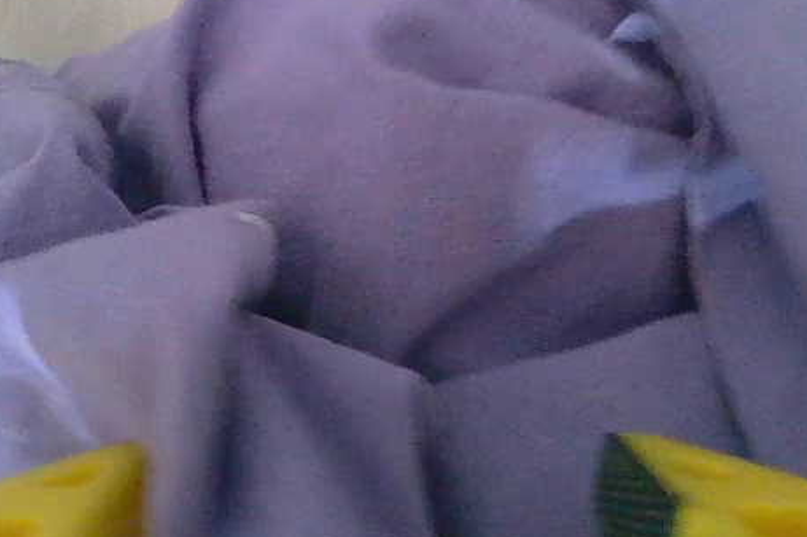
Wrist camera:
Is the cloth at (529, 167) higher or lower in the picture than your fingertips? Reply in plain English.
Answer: In the picture, the cloth at (529, 167) appears higher than the fingertips.
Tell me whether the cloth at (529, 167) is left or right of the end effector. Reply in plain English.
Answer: Right, I think.
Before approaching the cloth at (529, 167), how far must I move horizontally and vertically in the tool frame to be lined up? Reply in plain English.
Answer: Move the gripper 2.5 centimeters right and 2.9 centimeters up.
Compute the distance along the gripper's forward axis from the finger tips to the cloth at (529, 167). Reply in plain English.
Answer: 3.8 centimeters along the approach axis.
